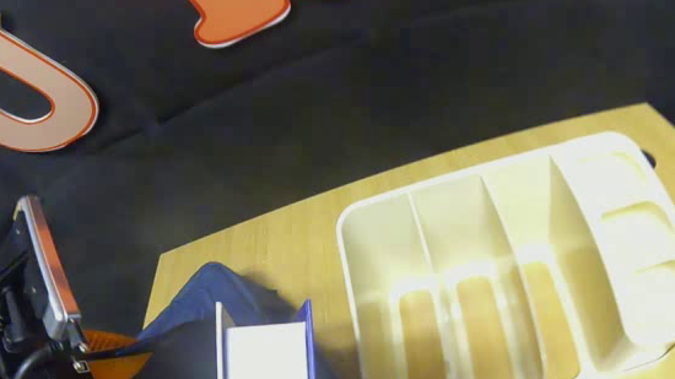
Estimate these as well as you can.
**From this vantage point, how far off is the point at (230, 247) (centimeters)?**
75.2

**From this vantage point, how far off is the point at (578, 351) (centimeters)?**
37.7

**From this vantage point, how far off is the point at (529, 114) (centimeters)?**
60.0

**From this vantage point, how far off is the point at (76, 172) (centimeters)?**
55.9

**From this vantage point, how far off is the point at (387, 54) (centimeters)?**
48.8

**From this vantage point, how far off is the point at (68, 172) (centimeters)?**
55.3

